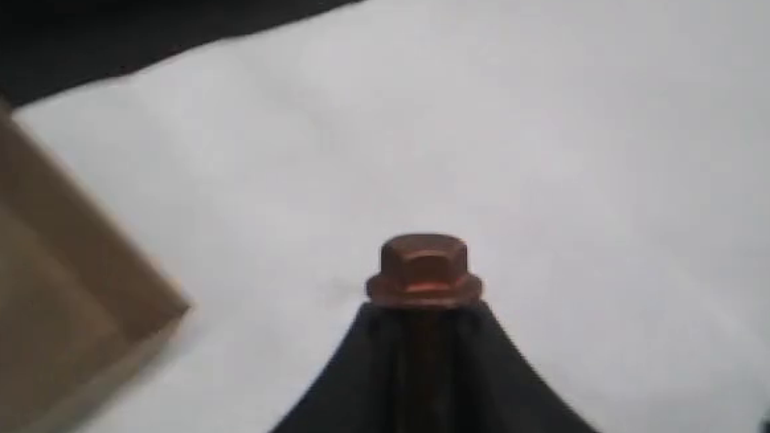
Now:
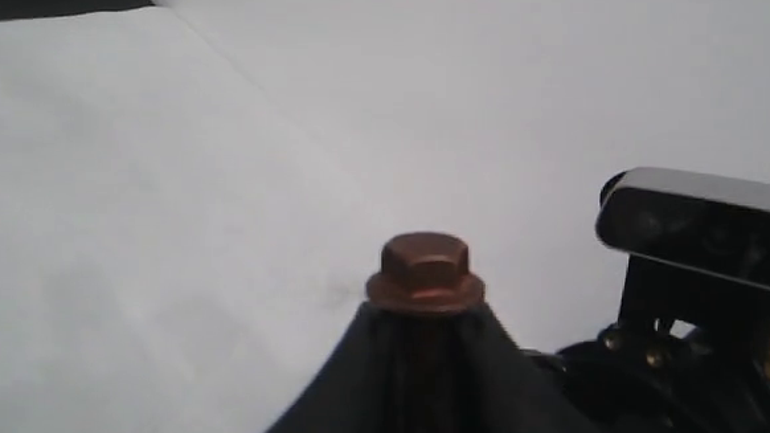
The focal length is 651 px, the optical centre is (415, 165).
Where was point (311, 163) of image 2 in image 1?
[540, 135]
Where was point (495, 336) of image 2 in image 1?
on the gripper
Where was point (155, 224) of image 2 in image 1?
[398, 209]
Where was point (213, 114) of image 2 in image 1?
[445, 92]
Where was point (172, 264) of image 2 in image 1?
hidden
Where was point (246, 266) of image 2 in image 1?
[481, 248]
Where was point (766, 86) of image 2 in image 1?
out of view
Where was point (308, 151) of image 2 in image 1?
[537, 122]
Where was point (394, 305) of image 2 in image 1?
on the gripper
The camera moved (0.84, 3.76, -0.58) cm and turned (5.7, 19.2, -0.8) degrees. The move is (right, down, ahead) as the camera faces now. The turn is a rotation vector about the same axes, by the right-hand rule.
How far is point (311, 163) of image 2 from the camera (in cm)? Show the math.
Same point in image 1: (540, 135)
Lens distortion: small
Corrected for the turn = (540, 135) rotated by (-5.7, -19.2, 0.8) degrees = (319, 201)
Disparity in y = 201 - 163 = 38 px
Pixels from centre = 201 - 165 = 36 px
Depth = (focal length × move down - pixels from centre × move ahead) / disparity = (651 × 3.76 - 36 × (-0.58)) / 38 = (2447.76 - (-20.88)) / 38 = 2468.64 / 38 = 65.0 cm
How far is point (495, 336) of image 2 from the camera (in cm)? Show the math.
Same point in image 1: it moves with the camera, so can't triangulate
Depth by eye ≈ 9.8 cm
